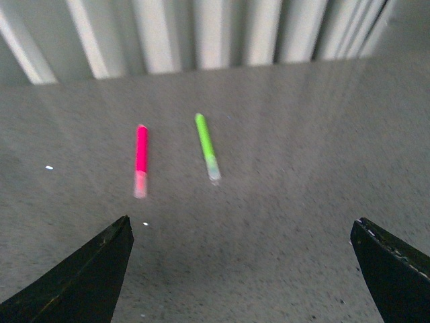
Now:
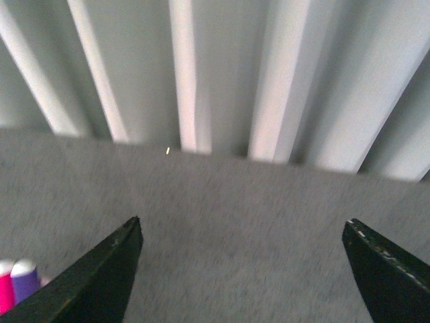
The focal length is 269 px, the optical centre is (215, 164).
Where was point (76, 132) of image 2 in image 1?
out of view
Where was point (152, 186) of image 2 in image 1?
[4, 119]
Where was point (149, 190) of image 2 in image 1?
[1, 122]
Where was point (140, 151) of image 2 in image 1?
out of view
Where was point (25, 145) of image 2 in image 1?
out of view
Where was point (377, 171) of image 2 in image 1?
[195, 75]
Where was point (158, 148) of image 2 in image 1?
[9, 93]
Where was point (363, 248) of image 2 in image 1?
on the gripper
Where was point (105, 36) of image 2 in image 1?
out of view
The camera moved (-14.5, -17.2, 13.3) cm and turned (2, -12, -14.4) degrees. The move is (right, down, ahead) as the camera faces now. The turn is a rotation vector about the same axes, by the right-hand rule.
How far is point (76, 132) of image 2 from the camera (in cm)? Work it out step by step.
In image 1: out of view, so can't triangulate
Depth by eye: about 47.9 cm
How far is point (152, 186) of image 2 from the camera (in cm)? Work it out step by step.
In image 1: (4, 119)
Lens distortion: small
Corrected for the turn = (4, 119) rotated by (-2, 12, 14.4) degrees = (98, 95)
Shift in y = 95 - 186 = -91 px
Pixels from centre = 95 - 164 = -69 px
Depth = (focal length * move down - pixels from centre * move ahead) / shift = (269 * (-17.2) - (-69) * 13.3) / (-91) = (-4626.8 - (-917.7)) / (-91) = -3709.1 / (-91) = 40.8 cm
